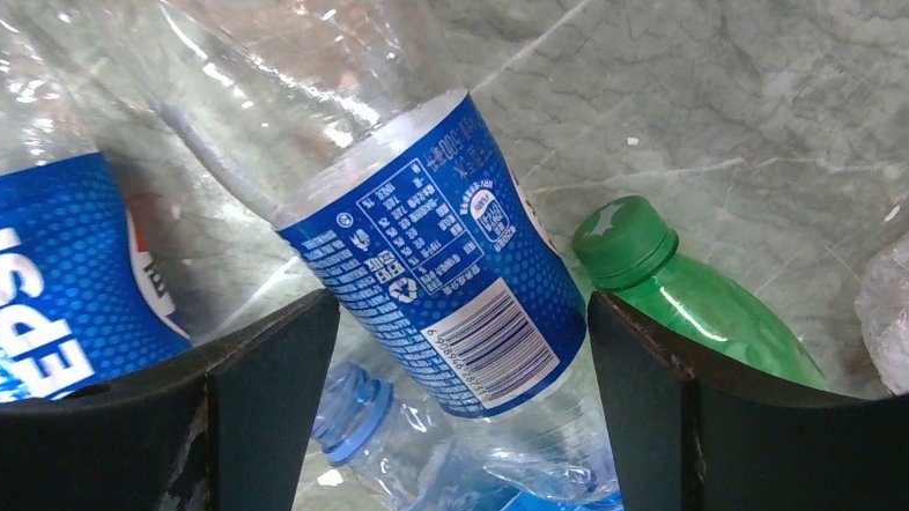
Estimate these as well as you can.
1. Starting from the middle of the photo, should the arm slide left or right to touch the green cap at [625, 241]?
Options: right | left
right
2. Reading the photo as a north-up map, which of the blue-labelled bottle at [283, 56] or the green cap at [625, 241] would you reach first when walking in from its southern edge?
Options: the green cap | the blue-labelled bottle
the green cap
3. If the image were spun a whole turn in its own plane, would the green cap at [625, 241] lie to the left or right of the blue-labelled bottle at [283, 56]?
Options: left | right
right
